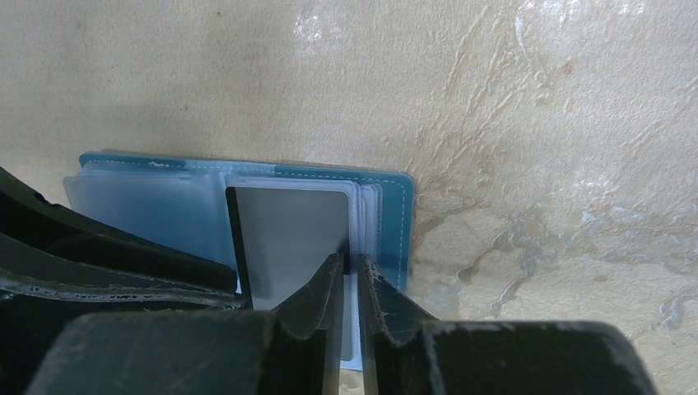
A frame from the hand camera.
What's the range from the camera to the spot at pixel column 245, row 266? Answer: 6.6 inches.
Which of the spot at pixel column 488, row 85 and the spot at pixel column 479, row 251 is at the front, depth-wise? Answer: The spot at pixel column 488, row 85.
How far does the camera sit from the spot at pixel column 362, row 46? Answer: 5.0 inches.
Give me the depth of the spot at pixel column 219, row 110. Answer: 5.9 inches.
The spot at pixel column 444, row 216 is how far from the spot at pixel column 245, row 266? Answer: 3.7 inches.
Give the depth of the spot at pixel column 642, row 203 relative to the camera. Answer: 4.9 inches.
The spot at pixel column 444, row 216 — depth? Answer: 5.7 inches.
What's the distance between the spot at pixel column 479, row 251 and the spot at pixel column 642, row 203? Answer: 2.3 inches.
